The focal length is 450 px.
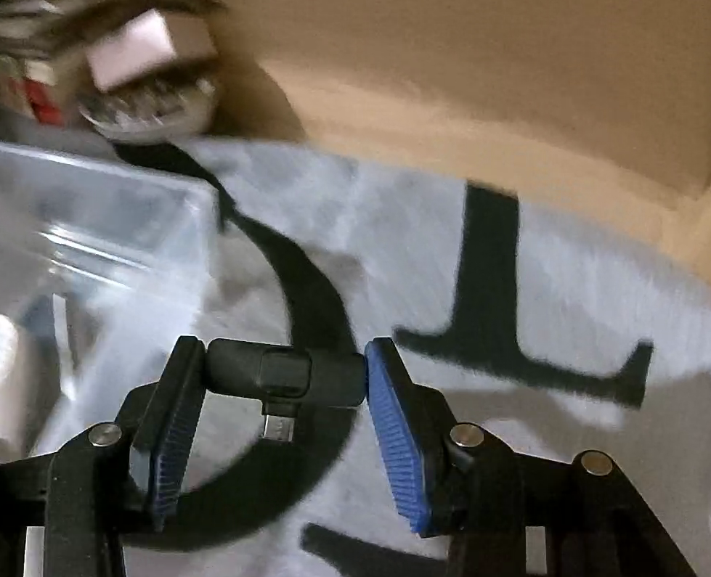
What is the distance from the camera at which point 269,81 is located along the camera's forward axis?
1.071 ft

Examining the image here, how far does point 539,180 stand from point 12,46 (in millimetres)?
415

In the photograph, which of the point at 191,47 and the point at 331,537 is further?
the point at 191,47

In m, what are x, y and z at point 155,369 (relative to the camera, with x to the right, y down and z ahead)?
(-0.096, 0.041, 0.202)

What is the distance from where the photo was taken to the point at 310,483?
0.183 meters

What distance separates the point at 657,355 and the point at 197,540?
0.925ft

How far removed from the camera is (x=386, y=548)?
0.169 meters

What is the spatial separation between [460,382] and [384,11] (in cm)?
24.4

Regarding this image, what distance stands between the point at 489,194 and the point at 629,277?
11.9 cm

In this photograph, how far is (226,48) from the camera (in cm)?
31.0

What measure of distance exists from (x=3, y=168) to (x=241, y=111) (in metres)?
0.210

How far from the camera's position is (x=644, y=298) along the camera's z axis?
0.262 metres

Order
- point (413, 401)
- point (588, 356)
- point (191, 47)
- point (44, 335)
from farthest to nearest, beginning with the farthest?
point (191, 47) > point (588, 356) > point (44, 335) > point (413, 401)

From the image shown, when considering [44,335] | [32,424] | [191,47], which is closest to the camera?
[32,424]

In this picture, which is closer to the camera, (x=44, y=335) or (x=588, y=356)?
(x=44, y=335)

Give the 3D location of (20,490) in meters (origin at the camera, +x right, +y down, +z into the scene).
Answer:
(-0.059, 0.040, 0.059)

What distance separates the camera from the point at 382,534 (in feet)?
0.567

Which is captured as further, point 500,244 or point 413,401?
point 500,244

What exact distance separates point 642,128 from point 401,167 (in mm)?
199

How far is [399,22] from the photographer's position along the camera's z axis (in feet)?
0.898

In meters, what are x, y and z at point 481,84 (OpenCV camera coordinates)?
(0.097, -0.145, 0.296)

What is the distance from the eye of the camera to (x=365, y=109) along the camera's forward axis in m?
0.331

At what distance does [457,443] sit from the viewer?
82 mm
